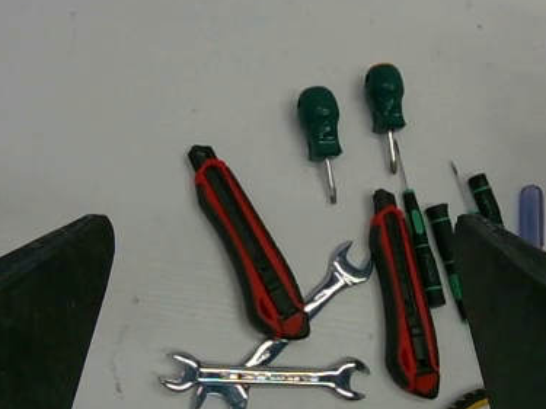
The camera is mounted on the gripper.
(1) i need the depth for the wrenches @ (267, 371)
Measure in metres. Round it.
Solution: approximately 0.40 m
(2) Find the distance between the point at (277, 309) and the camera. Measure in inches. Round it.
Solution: approximately 16 in
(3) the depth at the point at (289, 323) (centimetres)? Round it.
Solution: approximately 39 cm
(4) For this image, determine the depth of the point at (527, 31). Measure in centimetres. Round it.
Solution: approximately 59 cm
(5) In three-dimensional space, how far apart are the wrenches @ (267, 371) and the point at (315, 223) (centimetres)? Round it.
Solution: approximately 12 cm
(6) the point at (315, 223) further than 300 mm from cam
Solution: yep
